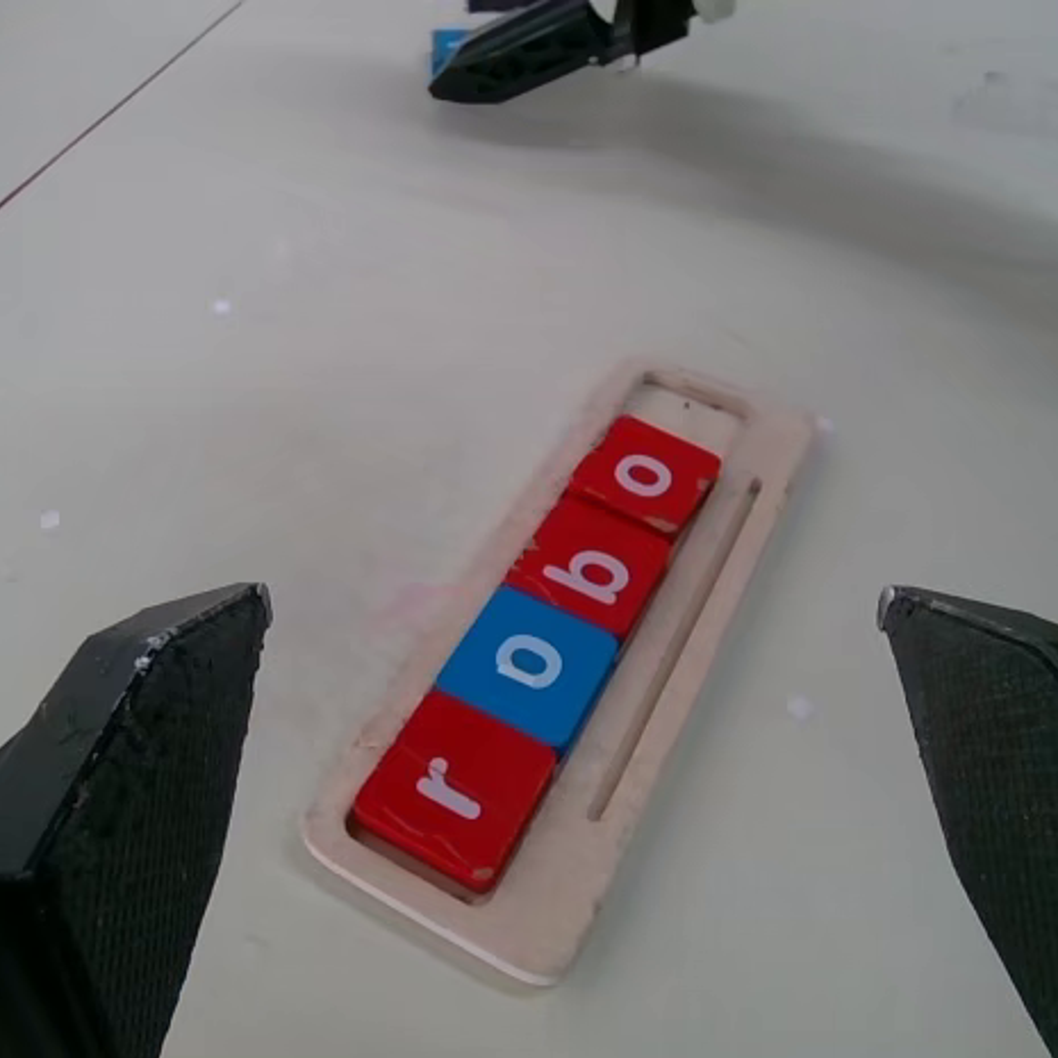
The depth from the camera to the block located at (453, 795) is 18 cm.
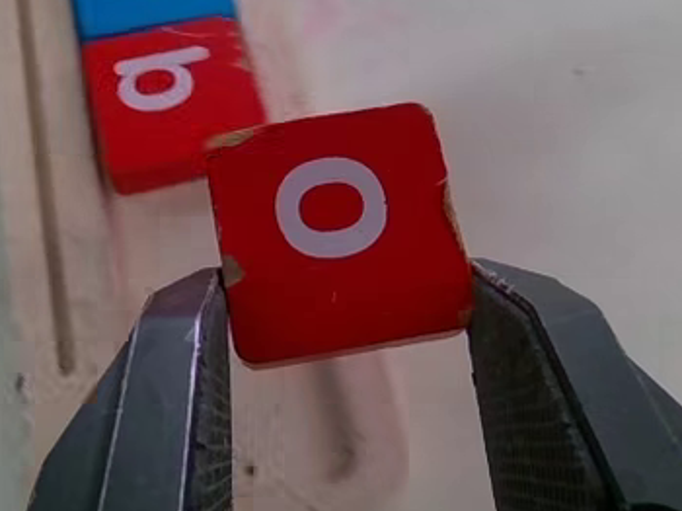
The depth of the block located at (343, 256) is 10 cm.
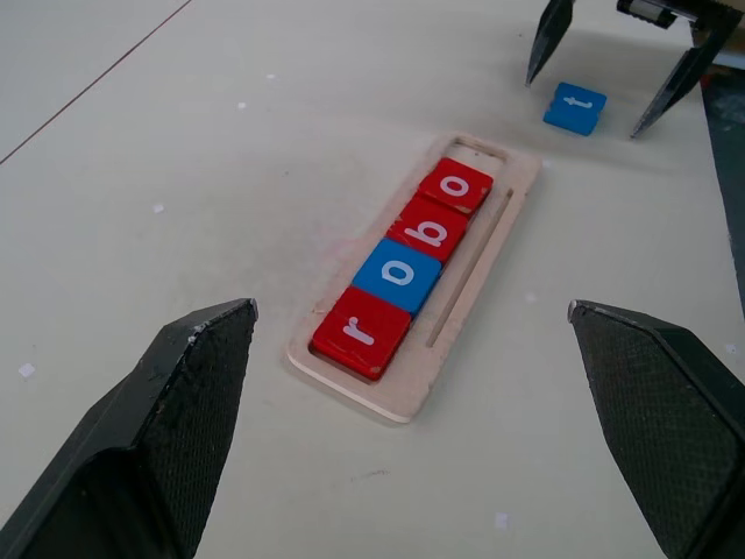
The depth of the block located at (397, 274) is 20 cm.
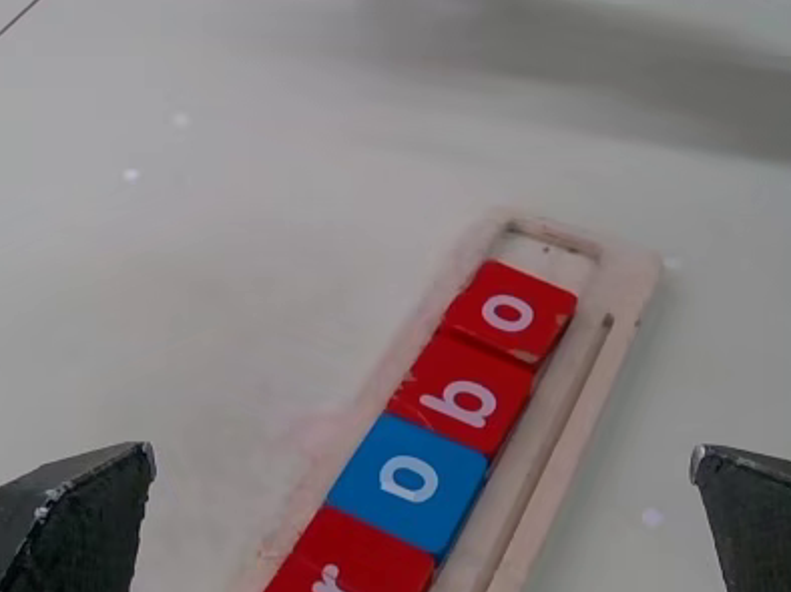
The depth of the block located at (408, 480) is 20 cm.
